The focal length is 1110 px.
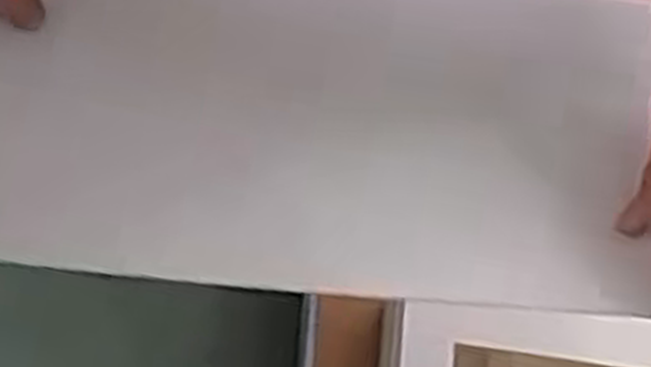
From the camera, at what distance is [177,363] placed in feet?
3.71

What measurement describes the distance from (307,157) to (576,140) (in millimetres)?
129

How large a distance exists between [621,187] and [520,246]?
0.05 m

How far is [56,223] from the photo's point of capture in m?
0.50

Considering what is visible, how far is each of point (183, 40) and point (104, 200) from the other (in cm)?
10.2

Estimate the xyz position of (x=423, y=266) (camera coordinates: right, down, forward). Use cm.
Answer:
(4.6, 3.9, 54.4)

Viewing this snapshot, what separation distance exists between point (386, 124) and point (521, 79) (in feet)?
0.23

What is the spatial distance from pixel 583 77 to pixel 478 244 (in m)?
0.10

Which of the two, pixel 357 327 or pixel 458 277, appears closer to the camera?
pixel 458 277

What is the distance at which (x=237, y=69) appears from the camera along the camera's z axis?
1.882 feet

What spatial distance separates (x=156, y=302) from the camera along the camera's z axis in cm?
114.0

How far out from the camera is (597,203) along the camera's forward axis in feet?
1.78

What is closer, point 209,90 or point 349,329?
point 209,90

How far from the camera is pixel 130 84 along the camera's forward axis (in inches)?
21.22

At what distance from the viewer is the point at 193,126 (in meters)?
0.55

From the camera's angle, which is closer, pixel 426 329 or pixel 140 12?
pixel 140 12

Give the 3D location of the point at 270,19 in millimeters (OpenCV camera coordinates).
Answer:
(-29, -87, 586)

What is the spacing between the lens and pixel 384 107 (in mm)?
577

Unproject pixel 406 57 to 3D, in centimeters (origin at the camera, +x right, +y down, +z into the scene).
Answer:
(4.1, -6.6, 58.5)

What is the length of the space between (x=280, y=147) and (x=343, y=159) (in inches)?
1.27

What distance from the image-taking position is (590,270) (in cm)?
53.2
